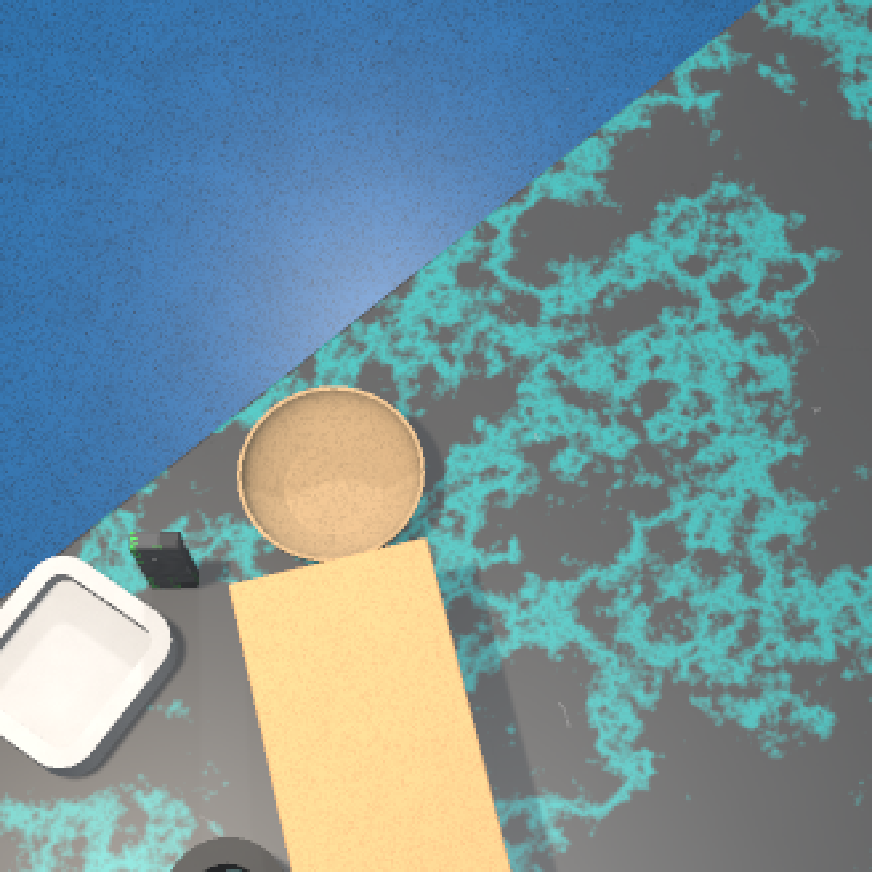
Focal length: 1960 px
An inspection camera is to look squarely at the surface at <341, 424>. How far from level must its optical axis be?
Roughly 55°

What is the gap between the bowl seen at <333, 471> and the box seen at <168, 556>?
Roughly 31 mm

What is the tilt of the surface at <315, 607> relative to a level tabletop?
Roughly 0°

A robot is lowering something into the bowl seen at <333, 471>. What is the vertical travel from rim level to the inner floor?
Roughly 20 mm

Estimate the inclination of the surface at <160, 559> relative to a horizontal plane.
Roughly 89°

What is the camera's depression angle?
Roughly 68°

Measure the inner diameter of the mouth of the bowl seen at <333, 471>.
Roughly 83 mm

